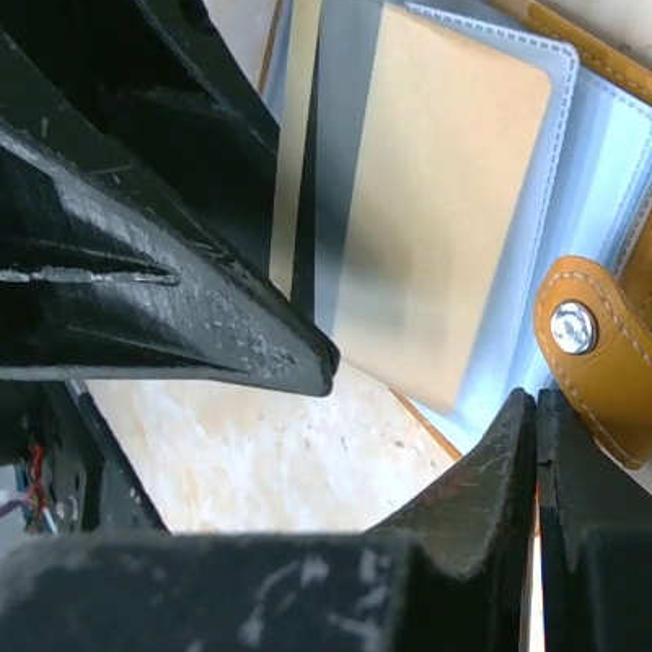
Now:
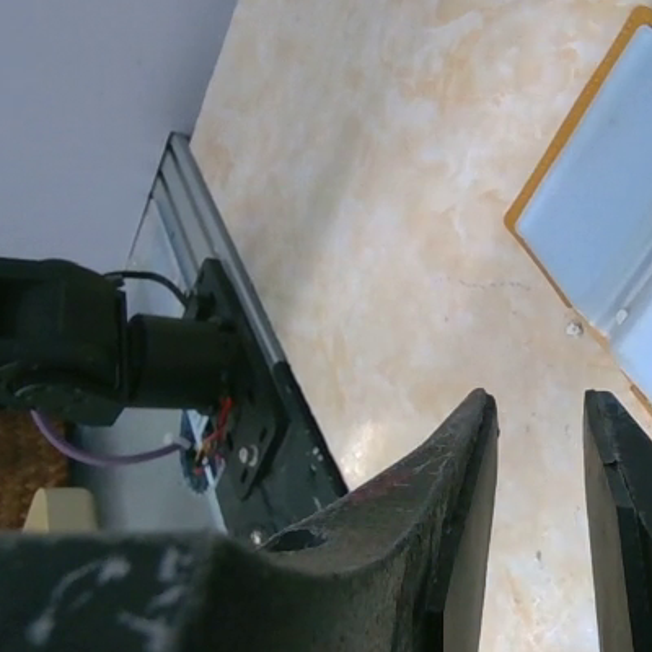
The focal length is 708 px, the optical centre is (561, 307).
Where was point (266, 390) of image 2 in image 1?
[71, 430]
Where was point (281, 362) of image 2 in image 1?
[84, 394]
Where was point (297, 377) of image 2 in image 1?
[101, 409]
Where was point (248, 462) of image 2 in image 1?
[70, 516]
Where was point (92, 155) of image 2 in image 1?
out of view
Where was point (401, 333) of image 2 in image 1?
hidden
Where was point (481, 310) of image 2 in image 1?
hidden
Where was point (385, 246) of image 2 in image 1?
hidden
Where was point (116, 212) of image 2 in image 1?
out of view
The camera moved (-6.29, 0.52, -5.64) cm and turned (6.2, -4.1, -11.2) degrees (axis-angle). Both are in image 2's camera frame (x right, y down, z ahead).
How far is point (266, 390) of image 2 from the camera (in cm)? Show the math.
Same point in image 1: (71, 430)
Lens distortion: too large to triangulate
Depth ≈ 44.4 cm
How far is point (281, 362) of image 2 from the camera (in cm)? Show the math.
Same point in image 1: (84, 394)
Lens distortion: too large to triangulate
Depth ≈ 45.5 cm
